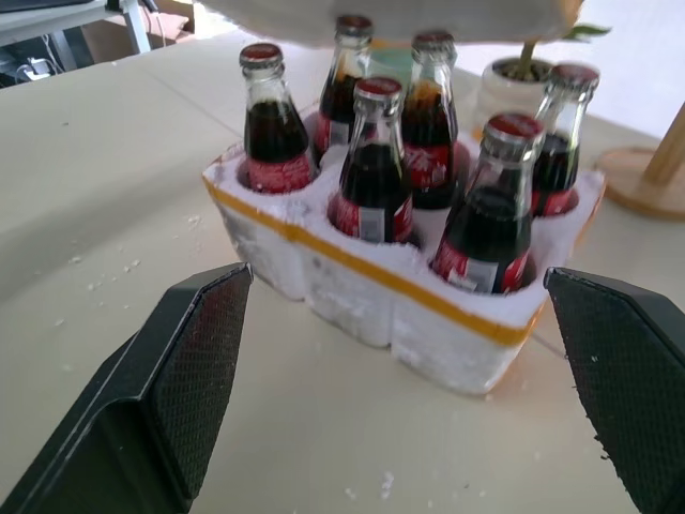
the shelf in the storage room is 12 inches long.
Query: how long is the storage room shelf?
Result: the storage room shelf is 12 inches long.
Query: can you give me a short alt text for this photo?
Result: gripper facing six cola bottles in a foam carrier
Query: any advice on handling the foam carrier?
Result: keep it upright and don't squeeze hard
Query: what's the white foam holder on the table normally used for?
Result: holding and protecting bottles
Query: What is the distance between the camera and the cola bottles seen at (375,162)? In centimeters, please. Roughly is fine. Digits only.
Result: 25
